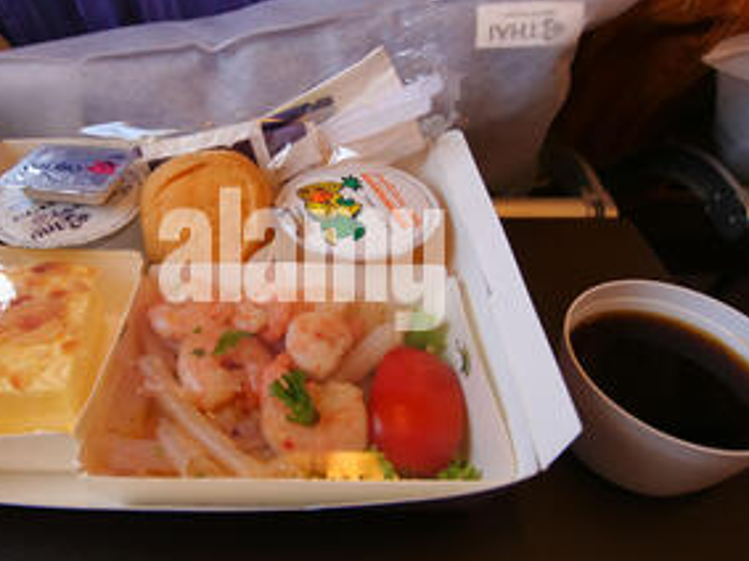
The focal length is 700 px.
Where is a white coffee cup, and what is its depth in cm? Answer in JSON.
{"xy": [665, 451], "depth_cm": 23.2}
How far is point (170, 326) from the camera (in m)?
0.29
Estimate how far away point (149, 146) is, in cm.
34.8
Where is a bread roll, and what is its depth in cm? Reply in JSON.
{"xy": [205, 199], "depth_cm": 32.1}
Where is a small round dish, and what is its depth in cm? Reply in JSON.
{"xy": [62, 218], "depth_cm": 32.8}
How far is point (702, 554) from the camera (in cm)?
24.5
